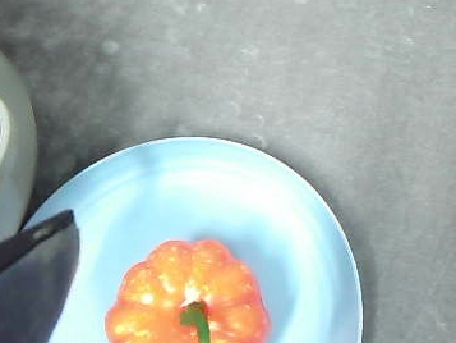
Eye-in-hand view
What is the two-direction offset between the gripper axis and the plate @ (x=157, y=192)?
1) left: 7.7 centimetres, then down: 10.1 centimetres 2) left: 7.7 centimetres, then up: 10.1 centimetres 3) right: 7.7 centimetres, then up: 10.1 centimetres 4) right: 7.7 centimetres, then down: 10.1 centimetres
1

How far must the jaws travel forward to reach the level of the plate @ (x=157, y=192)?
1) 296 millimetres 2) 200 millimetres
2

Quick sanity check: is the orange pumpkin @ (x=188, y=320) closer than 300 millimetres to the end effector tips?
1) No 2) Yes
2

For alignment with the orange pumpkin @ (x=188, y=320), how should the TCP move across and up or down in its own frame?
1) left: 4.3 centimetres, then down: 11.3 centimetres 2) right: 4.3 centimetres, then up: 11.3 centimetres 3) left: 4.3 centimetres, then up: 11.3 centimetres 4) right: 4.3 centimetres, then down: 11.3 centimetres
1

